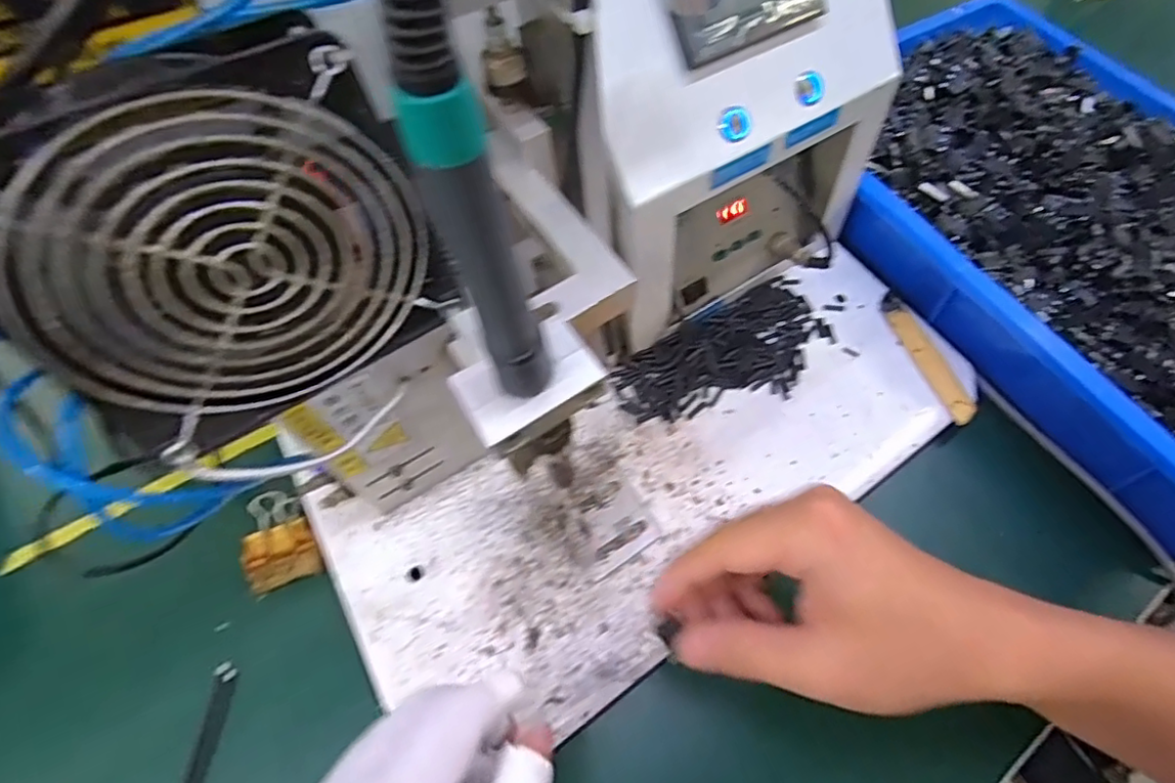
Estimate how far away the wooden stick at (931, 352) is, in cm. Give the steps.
Endpoints: (886, 295), (971, 420)
True size ~ 10.4 cm
Size in pixels = sqrt((971 - 886)**2 + (420 - 295)**2) = 151 px
Focal length ~ 620 px
Distance = focal length * true size / size in pixels = 620 * 10.4 / 151 = 42.7 cm
